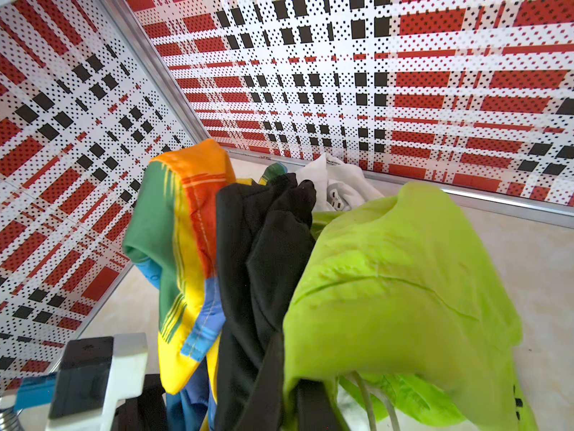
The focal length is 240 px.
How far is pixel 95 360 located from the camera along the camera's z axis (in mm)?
151

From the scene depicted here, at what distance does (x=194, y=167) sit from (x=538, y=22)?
0.367m

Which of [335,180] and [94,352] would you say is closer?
[94,352]

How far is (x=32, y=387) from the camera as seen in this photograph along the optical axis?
14.6cm

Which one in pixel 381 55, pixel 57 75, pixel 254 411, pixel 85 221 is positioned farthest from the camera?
pixel 85 221

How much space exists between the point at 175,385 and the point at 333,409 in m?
0.143

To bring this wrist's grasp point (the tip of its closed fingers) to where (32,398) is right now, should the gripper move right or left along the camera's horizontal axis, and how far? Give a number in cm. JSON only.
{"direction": "left", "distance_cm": 14.8}

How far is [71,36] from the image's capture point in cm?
42.2

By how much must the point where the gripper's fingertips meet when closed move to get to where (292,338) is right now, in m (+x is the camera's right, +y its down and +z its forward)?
(0.001, -0.013, -0.020)

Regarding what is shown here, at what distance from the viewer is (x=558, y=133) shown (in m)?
0.312

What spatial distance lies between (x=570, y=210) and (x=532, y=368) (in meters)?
0.249

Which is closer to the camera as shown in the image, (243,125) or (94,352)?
(94,352)

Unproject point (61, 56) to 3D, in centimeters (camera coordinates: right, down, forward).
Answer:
(-38.7, -25.6, 41.8)

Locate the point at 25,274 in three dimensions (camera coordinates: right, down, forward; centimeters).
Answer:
(-47.1, 9.8, 44.8)

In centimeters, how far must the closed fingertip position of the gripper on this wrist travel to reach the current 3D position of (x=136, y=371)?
12.8

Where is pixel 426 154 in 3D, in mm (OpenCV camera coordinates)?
(256, -104, 433)

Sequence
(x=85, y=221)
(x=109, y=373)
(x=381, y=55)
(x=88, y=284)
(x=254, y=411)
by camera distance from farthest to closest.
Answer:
(x=88, y=284) > (x=85, y=221) > (x=381, y=55) > (x=109, y=373) > (x=254, y=411)

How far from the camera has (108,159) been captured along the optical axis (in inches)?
20.32

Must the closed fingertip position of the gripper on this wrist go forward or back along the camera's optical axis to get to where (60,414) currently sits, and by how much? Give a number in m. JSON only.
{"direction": "forward", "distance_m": 0.048}

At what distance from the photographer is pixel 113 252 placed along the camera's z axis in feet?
1.866

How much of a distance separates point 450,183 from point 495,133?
11.8 cm

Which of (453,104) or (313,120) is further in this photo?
(313,120)

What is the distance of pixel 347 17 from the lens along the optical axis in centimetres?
31.4

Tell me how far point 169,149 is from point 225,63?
268mm

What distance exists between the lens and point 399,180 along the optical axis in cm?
47.9

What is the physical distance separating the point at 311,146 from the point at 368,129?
141 mm

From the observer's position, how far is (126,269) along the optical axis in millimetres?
599
